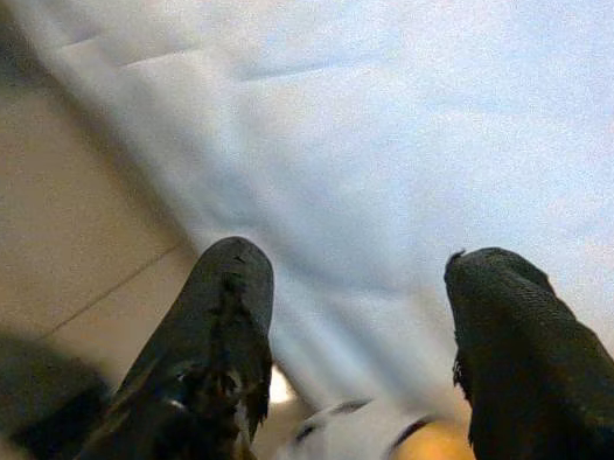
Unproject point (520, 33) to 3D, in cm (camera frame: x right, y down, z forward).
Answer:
(10.4, -9.5, 22.6)

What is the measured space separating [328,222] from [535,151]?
0.095 m

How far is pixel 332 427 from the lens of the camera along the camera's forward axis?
24.0 cm

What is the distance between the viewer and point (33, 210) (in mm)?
901

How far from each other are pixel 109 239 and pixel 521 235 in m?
0.829

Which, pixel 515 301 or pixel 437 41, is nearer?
pixel 515 301

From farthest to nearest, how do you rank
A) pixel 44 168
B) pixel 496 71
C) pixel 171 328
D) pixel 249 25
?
pixel 44 168
pixel 249 25
pixel 496 71
pixel 171 328

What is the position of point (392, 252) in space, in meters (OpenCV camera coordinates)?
(0.037, 0.010, 0.207)

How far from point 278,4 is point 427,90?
10.2 centimetres

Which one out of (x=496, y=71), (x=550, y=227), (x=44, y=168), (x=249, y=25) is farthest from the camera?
(x=44, y=168)

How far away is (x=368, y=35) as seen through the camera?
0.788 ft

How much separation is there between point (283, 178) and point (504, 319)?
0.176 metres

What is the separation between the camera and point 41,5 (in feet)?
1.223

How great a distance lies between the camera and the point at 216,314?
0.232ft

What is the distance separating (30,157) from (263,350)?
40.03 inches

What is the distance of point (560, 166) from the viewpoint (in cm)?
19.2

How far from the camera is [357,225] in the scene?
0.217m

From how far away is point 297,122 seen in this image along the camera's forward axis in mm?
238

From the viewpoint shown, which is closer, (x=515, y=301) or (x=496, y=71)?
(x=515, y=301)

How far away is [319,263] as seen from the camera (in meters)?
0.235

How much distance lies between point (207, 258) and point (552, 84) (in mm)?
191

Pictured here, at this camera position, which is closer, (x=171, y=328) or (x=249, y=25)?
(x=171, y=328)

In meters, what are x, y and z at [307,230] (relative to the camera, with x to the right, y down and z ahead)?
(0.000, 0.001, 0.235)
